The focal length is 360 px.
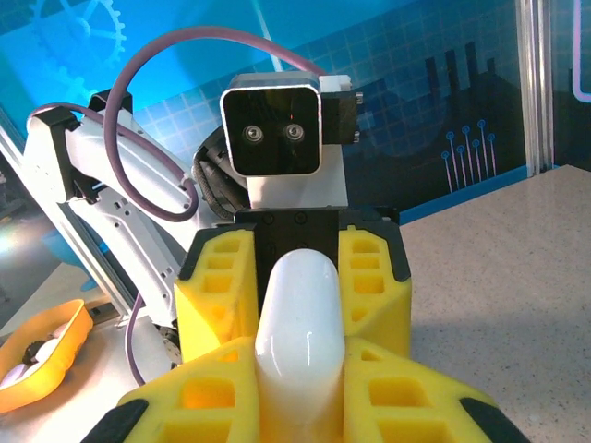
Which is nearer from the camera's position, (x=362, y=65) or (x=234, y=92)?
(x=234, y=92)

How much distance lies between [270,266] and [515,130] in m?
0.84

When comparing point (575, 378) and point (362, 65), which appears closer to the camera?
point (575, 378)

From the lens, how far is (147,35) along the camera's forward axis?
2.127 feet

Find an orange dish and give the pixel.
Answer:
(42, 355)

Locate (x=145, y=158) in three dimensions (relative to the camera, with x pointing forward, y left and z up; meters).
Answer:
(0.334, 0.141, 0.062)

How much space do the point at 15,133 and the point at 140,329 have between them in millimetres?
459

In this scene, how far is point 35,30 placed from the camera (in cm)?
62.7

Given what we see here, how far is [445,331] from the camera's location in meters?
0.50

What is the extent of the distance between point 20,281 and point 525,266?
111.7 cm

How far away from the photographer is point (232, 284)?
0.421 feet

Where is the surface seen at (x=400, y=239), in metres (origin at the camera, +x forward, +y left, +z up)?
(0.147, -0.042, -0.006)

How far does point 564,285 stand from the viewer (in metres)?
0.50

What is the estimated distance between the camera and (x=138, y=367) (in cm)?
66.5

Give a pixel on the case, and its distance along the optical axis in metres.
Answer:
(301, 314), 0.082 metres

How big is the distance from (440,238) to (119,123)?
583mm

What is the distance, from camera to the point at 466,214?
0.74 m

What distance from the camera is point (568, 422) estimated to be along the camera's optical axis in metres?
0.36

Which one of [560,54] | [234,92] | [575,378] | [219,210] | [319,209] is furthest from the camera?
[560,54]
